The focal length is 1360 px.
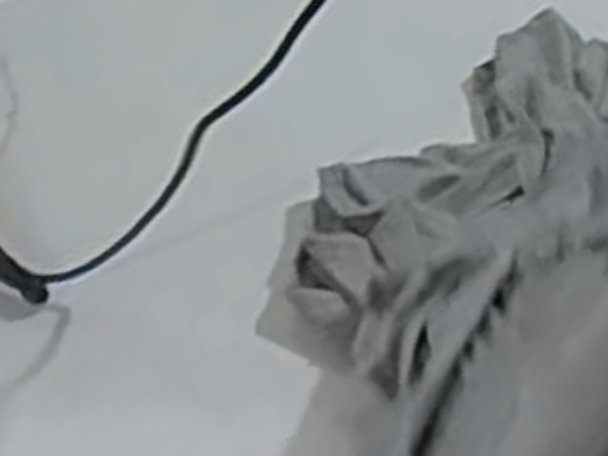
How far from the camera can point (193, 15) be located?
1161mm

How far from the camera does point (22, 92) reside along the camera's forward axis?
115.8cm

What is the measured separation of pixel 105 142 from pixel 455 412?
0.55 m

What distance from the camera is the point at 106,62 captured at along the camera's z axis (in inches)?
45.68

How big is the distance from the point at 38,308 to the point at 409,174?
0.901 feet

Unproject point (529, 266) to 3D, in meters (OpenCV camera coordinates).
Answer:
(0.119, 0.020, 0.717)

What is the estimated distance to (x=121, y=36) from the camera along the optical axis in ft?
3.84

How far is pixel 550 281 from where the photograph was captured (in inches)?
27.26

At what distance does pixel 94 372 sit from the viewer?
0.95 metres

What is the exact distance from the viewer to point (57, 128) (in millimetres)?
1127

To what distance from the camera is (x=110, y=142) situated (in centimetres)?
110.7

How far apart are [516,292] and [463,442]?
0.343 ft

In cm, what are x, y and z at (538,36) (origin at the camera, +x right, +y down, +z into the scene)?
(18.7, -15.3, 107.2)

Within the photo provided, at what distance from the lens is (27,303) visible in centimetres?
98.0

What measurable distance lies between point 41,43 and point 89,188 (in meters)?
0.17

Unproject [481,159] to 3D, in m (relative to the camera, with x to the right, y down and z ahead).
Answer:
(0.127, -0.048, 0.965)
